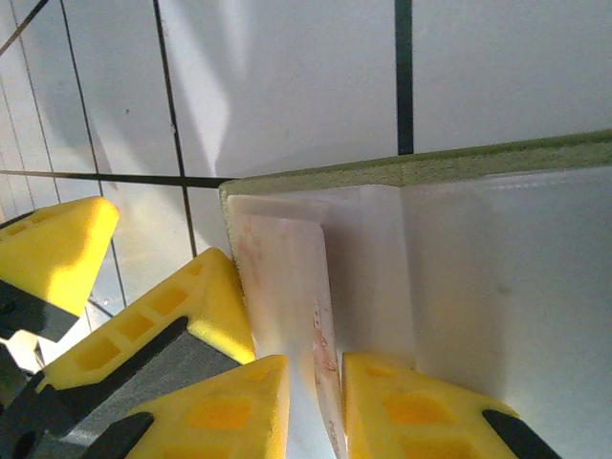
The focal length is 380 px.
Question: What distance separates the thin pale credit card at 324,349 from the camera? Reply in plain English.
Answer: From the lens, the thin pale credit card at 324,349 is about 9.9 centimeters away.

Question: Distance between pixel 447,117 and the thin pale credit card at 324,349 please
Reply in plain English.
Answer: In the real scene, pixel 447,117 and the thin pale credit card at 324,349 are separated by 6.3 centimeters, point to point.

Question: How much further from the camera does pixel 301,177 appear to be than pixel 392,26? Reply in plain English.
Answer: Behind pixel 392,26, at a greater camera distance, sits pixel 301,177, by 2.3 centimeters.

